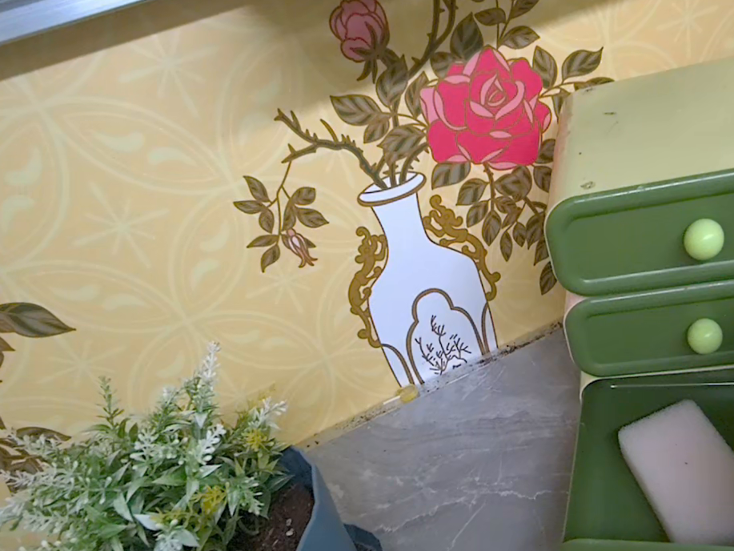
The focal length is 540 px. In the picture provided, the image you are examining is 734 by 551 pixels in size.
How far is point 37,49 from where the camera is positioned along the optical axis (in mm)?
468

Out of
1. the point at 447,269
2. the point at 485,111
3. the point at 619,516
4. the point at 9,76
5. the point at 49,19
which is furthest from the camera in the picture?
the point at 447,269

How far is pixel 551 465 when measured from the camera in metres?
0.43

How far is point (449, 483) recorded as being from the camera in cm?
47.1

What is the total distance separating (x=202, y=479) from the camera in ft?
1.06

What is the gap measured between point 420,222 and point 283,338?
0.17m

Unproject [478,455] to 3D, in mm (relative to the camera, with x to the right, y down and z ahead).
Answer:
(103, 157, 481)

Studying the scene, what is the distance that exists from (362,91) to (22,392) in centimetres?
38.5

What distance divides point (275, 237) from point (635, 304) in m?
0.34

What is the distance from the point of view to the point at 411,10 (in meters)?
0.48

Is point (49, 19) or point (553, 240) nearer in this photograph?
point (553, 240)

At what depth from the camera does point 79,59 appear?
473 mm

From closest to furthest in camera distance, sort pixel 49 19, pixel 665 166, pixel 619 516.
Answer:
pixel 665 166 → pixel 619 516 → pixel 49 19

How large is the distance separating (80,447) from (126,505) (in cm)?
6.6

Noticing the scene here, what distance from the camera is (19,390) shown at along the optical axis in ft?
1.85

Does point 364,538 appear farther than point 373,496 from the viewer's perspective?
No

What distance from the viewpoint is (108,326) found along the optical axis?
55.2cm

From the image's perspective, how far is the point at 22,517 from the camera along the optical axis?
0.32 meters

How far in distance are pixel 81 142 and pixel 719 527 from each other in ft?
1.71

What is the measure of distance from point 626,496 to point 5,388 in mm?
528

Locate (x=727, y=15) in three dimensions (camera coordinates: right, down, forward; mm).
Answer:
(370, -256, 502)

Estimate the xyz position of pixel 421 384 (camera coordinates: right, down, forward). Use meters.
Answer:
(0.066, 0.118, 0.621)

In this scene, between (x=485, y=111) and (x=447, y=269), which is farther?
(x=447, y=269)
